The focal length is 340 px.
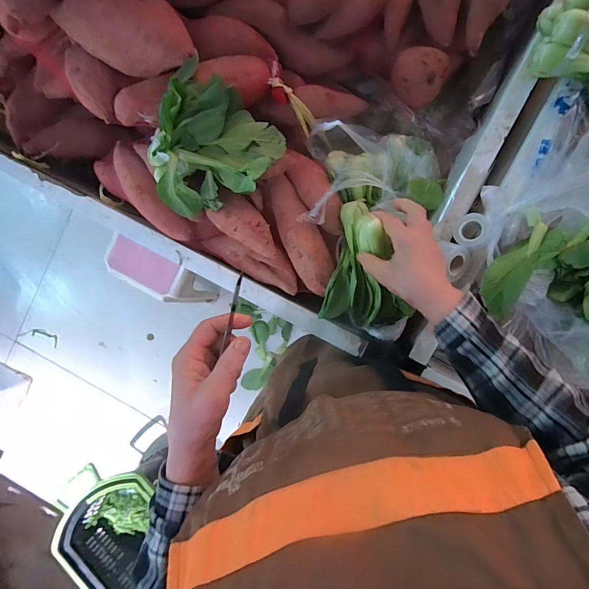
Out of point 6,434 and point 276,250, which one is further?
point 6,434

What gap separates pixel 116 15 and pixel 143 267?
2.577 feet

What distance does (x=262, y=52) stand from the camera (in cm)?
46.8

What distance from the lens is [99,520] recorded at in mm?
1286

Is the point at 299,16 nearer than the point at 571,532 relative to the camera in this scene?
No

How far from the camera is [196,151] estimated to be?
1.497 ft

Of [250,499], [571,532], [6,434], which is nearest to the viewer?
[571,532]

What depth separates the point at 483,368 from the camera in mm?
327

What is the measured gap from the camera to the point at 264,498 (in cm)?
24.6

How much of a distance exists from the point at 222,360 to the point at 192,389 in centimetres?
3.8

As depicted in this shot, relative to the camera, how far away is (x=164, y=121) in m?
0.42

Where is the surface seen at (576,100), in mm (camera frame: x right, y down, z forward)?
(380, -261, 413)

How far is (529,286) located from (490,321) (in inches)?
5.50

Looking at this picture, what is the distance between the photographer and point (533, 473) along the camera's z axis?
21.3cm

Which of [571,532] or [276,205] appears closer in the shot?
[571,532]

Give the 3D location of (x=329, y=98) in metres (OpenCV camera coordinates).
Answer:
(0.056, -0.301, 0.506)

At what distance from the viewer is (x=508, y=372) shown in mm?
315

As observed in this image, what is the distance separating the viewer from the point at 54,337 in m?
1.64

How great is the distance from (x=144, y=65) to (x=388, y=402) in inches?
20.90

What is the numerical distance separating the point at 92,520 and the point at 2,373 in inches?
31.10

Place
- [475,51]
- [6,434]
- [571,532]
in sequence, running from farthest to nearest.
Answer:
[6,434]
[475,51]
[571,532]

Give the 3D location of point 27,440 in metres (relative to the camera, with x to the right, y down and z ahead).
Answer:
(-1.242, 0.684, 1.738)

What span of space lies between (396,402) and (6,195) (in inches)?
75.34
